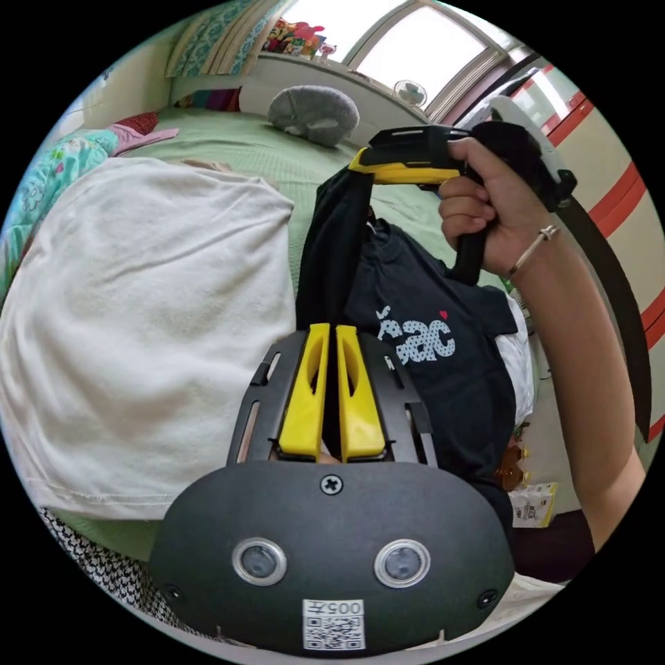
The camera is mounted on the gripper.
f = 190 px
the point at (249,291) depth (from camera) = 17.5 centimetres
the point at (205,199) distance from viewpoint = 16.4 centimetres
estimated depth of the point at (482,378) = 45.3 centimetres
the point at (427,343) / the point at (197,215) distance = 46.1 centimetres
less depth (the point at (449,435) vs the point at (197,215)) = the point at (197,215)
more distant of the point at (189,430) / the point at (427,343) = the point at (427,343)
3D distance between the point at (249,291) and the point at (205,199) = 13.8 centimetres
